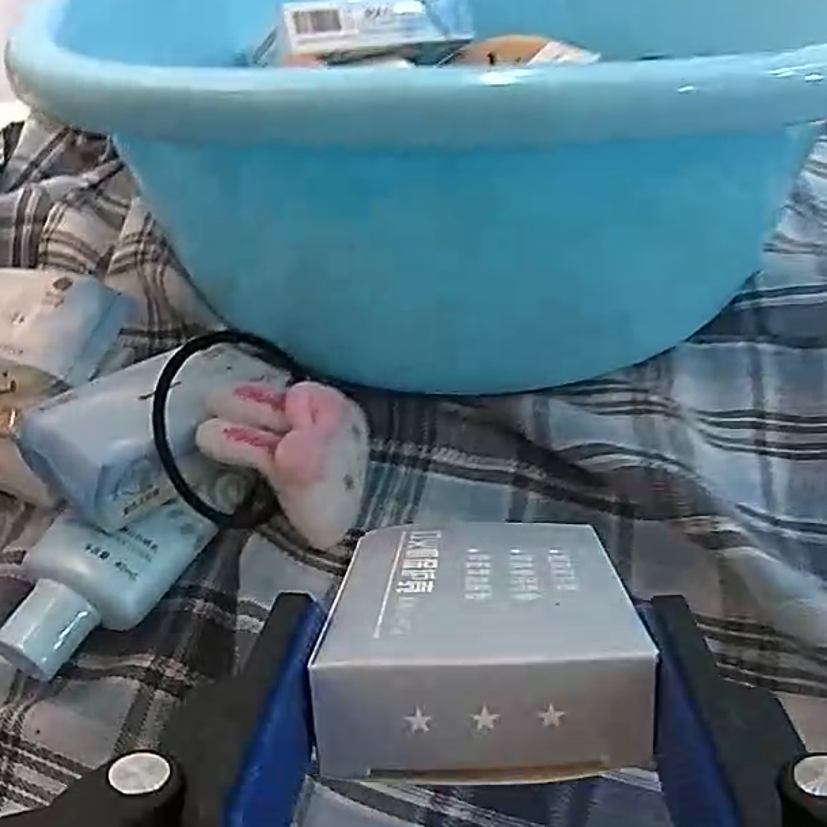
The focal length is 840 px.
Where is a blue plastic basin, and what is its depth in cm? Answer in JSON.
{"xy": [465, 189], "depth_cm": 17.8}
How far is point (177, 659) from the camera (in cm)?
19.6
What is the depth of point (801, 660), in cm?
19.0
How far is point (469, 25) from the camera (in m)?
0.34
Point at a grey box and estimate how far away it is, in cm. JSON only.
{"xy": [480, 648], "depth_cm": 10.6}
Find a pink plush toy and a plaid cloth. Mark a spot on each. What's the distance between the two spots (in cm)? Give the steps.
Pink plush toy: at (303, 446), depth ≈ 21.4 cm
Plaid cloth: at (820, 486), depth ≈ 23.7 cm
Offset across the image ≈ 15.0 cm
Depth offset = 23.7 − 21.4 = 2.3 cm
Distance = √(offset across the image² + depth offset²) = √(15.0² + 2.3²) = 15.2 cm
